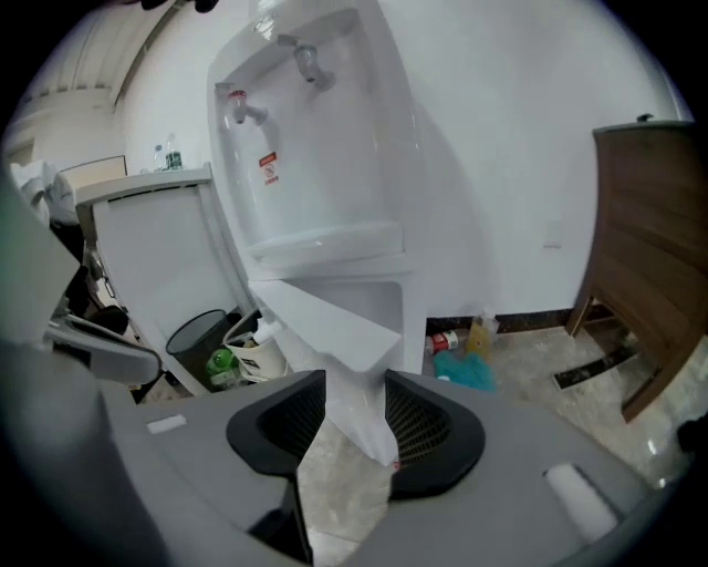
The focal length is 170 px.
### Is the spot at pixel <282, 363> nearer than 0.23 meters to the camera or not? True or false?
false

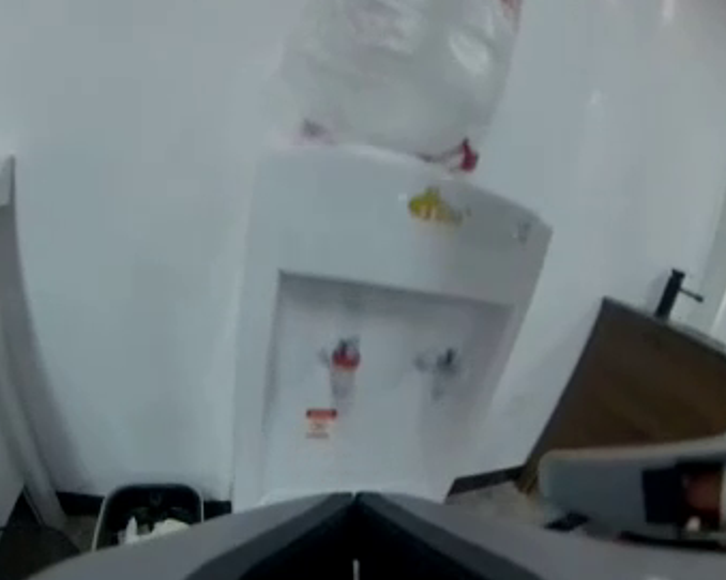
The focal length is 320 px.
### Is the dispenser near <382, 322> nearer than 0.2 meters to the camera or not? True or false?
false

